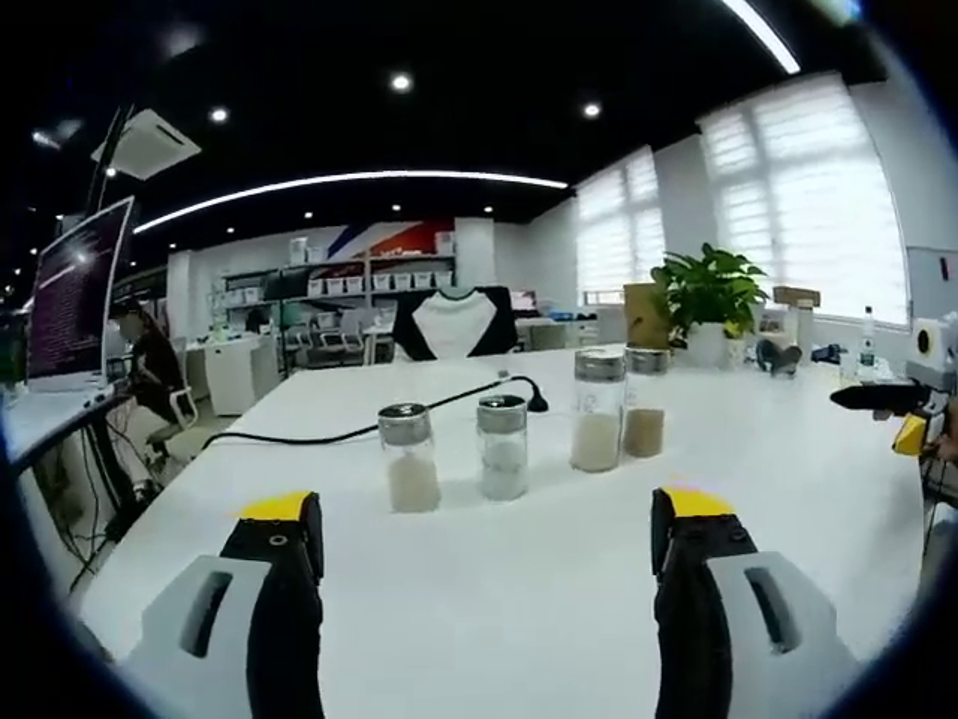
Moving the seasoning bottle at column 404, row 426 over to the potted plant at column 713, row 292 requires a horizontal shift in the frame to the right.
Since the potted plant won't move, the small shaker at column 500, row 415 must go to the right in the image to meet it.
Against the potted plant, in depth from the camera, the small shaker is closer.
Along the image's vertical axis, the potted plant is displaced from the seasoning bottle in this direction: up.
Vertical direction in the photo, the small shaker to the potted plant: up.
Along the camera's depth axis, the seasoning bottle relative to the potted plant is closer.
